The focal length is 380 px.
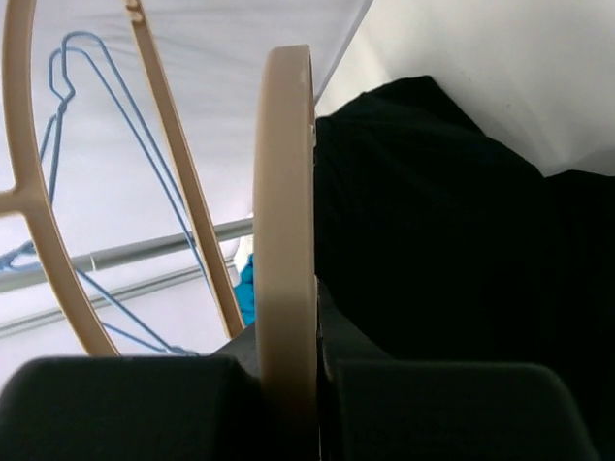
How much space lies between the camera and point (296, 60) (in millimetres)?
77

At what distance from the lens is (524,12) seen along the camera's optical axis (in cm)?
36.3

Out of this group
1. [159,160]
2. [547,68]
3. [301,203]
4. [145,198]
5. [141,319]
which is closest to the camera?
[301,203]

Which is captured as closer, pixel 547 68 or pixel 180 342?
pixel 547 68

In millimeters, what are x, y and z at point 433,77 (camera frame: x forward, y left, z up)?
(461, -155, 189)

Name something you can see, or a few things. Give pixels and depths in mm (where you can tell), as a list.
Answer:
- hanger (286, 191)
- black t-shirt (453, 249): 298 mm

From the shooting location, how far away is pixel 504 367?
0.107ft

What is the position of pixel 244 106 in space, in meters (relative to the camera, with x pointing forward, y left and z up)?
(0.604, 0.101, 0.201)

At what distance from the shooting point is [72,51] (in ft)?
1.333

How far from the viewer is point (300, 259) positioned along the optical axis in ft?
0.215

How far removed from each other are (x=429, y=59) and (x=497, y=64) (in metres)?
0.091

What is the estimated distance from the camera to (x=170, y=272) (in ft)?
3.585

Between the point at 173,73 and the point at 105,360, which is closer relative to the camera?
the point at 105,360

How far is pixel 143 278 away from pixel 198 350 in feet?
0.827

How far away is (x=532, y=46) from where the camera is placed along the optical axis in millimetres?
364

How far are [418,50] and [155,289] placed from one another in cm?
91.5

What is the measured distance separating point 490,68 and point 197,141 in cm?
44.6

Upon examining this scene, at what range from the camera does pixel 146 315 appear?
3.386ft
